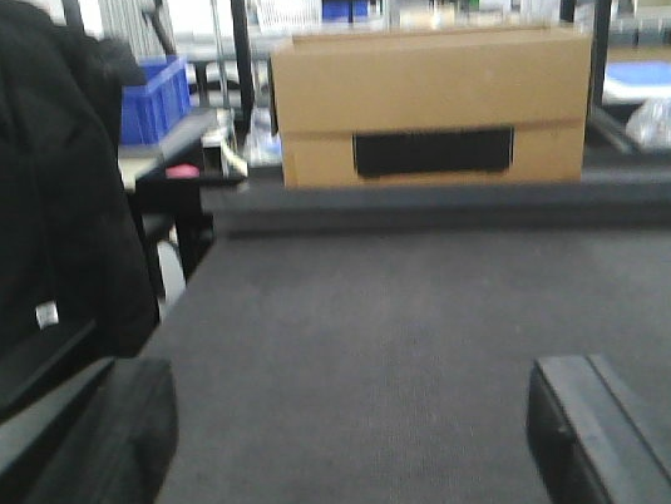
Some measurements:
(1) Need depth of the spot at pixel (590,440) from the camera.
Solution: 8.4 cm.
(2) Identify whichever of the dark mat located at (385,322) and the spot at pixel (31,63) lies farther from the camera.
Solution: The spot at pixel (31,63).
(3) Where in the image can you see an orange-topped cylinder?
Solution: No orange-topped cylinder in view, so I can't say.
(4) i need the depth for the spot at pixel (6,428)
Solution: 8.6 cm.
